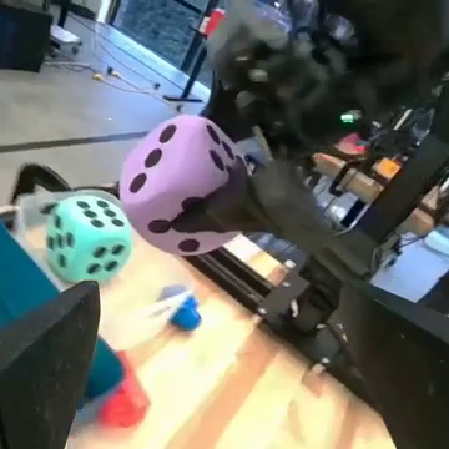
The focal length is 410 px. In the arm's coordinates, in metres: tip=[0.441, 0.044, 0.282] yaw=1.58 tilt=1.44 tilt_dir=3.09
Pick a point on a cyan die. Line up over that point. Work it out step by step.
Cyan die: pixel (87, 237)
Where the gripper would land: below the picture
Error right in the picture: about -0.048 m
Error up in the picture: about 0.308 m
Picture right, in the arm's axes = (cos(yaw), sin(yaw)) = (cos(1.58), sin(1.58)) = (-0.009, 1.000)
Picture up, in the arm's axes = (-sin(yaw), cos(yaw)) = (-1.000, -0.009)
Move = error right * picture right + error up * picture up = -0.048 * (-0.009, 1.000) + 0.308 * (-1.000, -0.009) = (-0.308, -0.051) m
Target = tip + move = (0.441, 0.044) + (-0.308, -0.051) = (0.133, -0.007) m
Distance to move = sqrt((-0.308)^2 + (-0.051)^2) = 0.312 m
Already lined up (within 0.02 m)? 0.312 >= 0.02, so no
